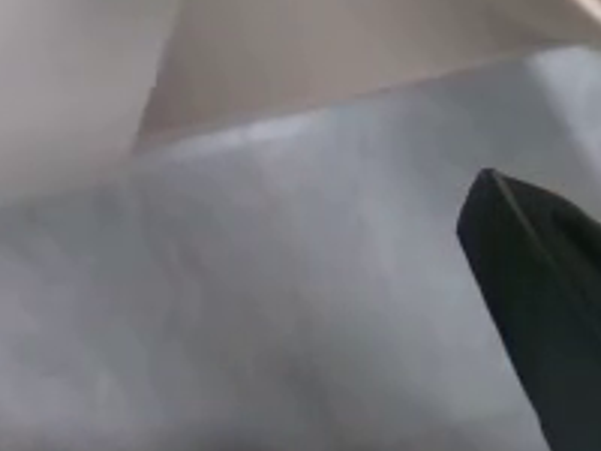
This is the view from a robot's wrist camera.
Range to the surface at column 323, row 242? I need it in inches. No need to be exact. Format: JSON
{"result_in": 32}

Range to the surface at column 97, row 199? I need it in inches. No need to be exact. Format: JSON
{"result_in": 31}

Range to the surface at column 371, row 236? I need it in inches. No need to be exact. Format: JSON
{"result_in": 33}

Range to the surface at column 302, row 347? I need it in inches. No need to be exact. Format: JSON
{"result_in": 31}

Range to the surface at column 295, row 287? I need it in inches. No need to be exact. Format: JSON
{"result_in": 32}

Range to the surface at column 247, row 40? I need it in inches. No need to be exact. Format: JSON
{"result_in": 28}

